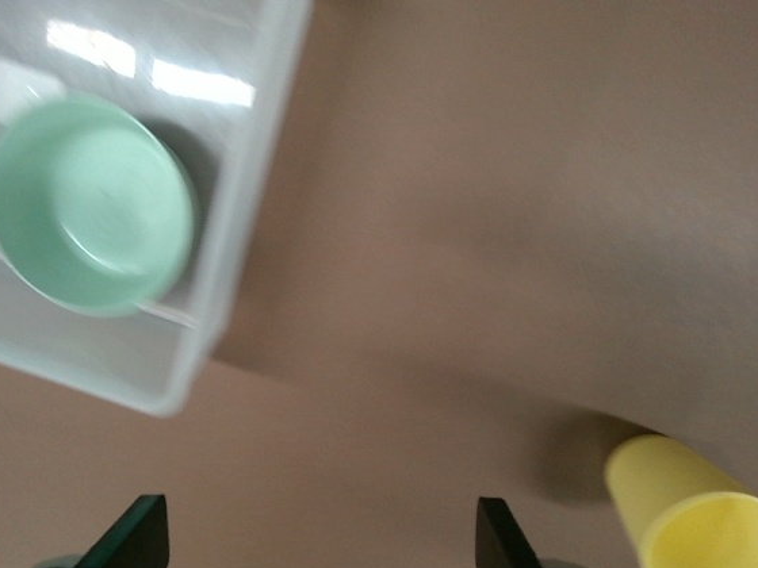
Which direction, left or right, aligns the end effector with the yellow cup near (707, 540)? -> Pretty sure it's right.
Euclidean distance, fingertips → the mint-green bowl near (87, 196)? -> 28.1 cm.
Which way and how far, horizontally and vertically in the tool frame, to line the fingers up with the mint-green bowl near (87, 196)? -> Go 16.4 cm to the left and 13.3 cm up.
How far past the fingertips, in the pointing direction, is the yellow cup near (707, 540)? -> Something like 15.8 cm.
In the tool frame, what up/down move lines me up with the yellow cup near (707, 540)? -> The TCP, moving up or down in gripper coordinates to center on the yellow cup near (707, 540), needs to go 8.5 cm down.
